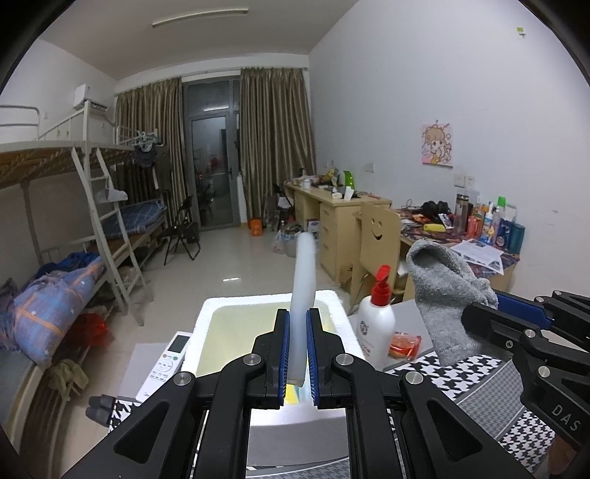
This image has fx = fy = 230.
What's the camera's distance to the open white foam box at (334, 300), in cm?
27.7 cm
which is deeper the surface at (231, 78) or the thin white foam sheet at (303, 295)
The surface at (231, 78)
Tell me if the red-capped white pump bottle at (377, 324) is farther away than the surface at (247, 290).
Nope
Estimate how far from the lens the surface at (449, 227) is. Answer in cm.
106.9 cm
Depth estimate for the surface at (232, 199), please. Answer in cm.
359.2 cm
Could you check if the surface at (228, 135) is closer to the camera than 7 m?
Yep
